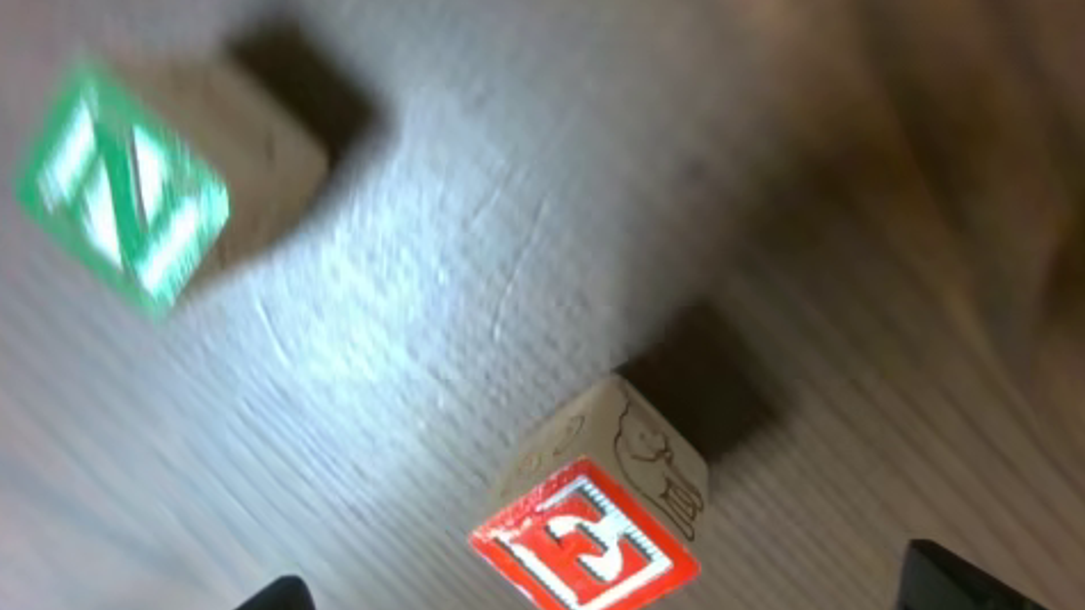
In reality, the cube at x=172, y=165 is 4.3 cm wide.
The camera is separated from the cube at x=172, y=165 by 11.2 cm.
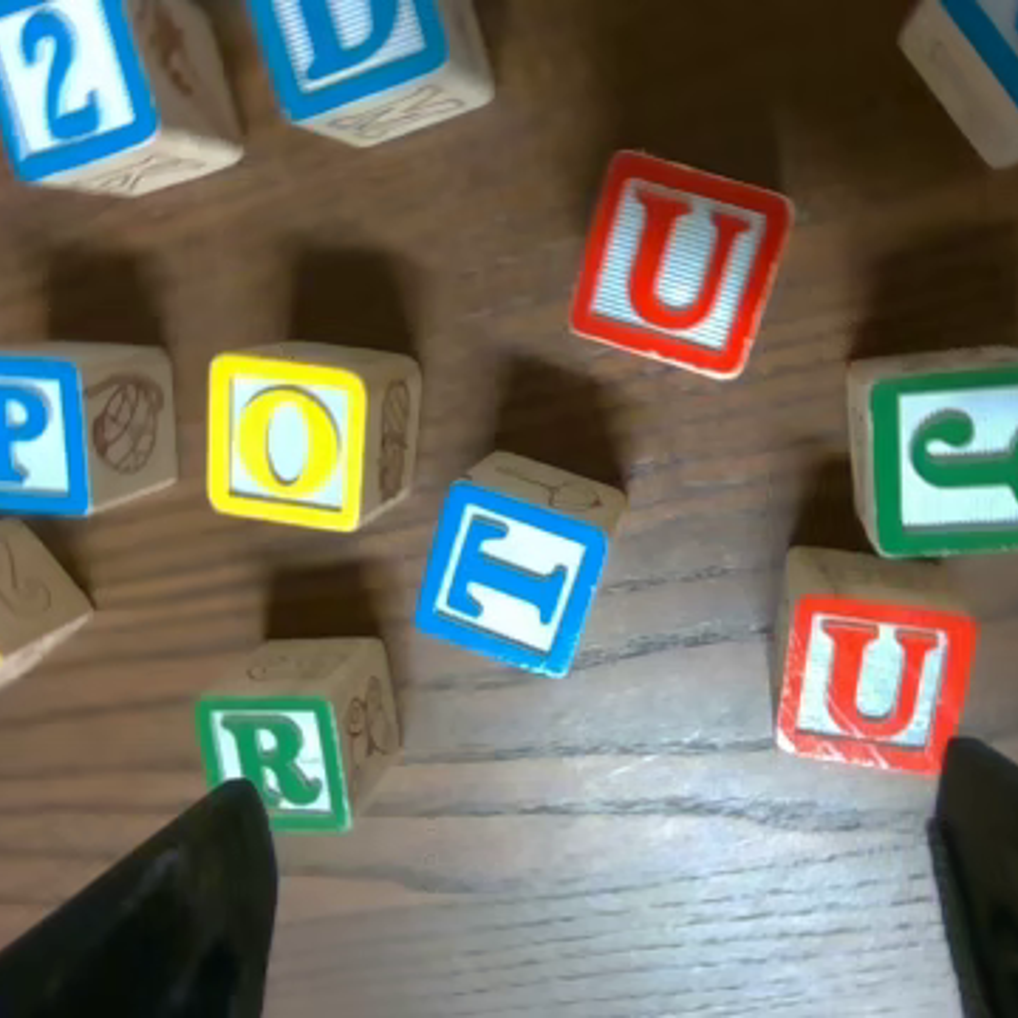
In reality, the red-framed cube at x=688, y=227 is 3.0 cm wide.
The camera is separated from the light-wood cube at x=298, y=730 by 17.9 cm.
